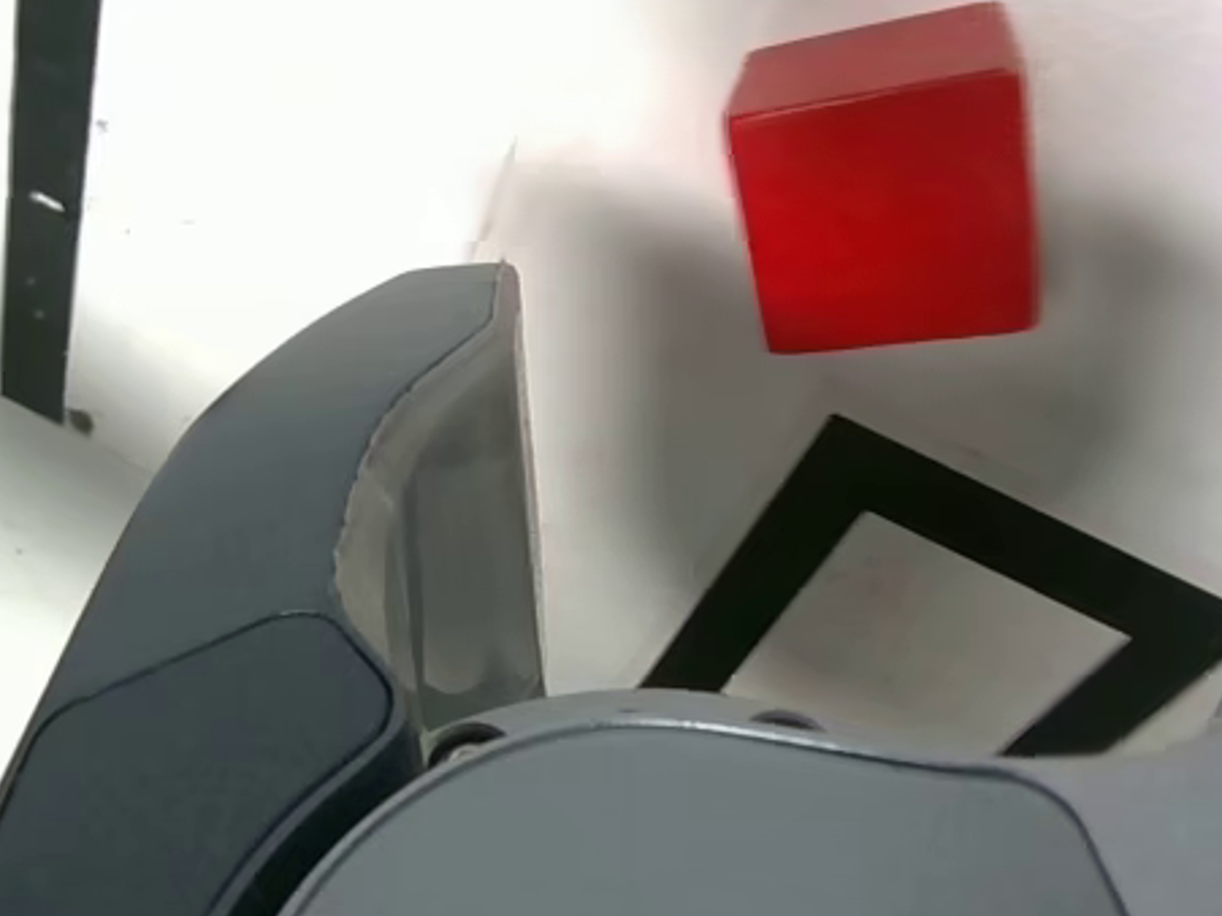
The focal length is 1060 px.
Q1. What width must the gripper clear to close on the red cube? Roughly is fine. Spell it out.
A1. Thirty-nine millimetres

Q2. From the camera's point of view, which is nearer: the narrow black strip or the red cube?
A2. The red cube

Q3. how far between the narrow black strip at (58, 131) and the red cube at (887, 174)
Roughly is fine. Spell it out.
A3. One hundred eighty millimetres

